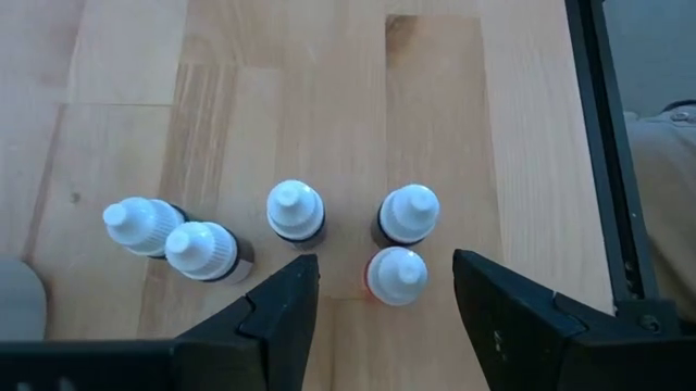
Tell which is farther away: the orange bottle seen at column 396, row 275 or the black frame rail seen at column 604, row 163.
The black frame rail
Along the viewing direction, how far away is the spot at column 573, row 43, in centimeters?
17.0 cm
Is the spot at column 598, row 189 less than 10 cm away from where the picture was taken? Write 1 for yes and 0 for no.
0
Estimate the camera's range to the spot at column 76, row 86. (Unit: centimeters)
15.3 cm
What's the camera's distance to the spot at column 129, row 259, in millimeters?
135 mm
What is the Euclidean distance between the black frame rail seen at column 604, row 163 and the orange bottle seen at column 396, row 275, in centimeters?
12.1 cm
